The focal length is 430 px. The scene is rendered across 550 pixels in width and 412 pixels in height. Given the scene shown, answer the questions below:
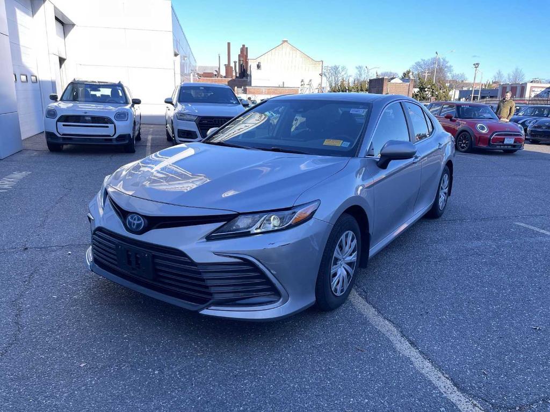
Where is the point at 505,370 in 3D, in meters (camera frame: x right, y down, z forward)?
(1.38, 0.99, 2.59)

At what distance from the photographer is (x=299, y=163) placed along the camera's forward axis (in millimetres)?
3205

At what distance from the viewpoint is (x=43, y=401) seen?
2.20 meters

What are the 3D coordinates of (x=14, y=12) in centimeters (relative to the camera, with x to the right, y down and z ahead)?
(-691, -514, 1142)

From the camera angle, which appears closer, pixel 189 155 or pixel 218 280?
pixel 218 280

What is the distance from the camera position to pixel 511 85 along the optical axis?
7362 centimetres

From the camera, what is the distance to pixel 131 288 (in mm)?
2760

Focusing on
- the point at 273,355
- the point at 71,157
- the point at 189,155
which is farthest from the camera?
the point at 71,157

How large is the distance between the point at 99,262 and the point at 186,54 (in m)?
29.9

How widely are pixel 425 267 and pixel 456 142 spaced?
1072 centimetres

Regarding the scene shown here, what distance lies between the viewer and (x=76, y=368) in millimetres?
2465

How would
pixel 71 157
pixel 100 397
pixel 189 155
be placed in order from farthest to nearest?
pixel 71 157
pixel 189 155
pixel 100 397

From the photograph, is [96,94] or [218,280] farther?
[96,94]

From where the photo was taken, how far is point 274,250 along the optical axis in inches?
99.0

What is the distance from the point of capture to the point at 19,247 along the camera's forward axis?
4219 millimetres

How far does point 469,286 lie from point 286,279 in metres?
1.99

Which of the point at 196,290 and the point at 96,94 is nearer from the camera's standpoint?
the point at 196,290

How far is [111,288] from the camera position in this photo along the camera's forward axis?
3.40 meters

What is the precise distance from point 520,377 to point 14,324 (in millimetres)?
3212

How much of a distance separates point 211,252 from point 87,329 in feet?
3.62

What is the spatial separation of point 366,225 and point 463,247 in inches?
75.1

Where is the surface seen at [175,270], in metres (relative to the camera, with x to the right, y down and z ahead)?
(-0.59, 0.38, 2.56)

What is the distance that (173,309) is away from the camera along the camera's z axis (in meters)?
3.13
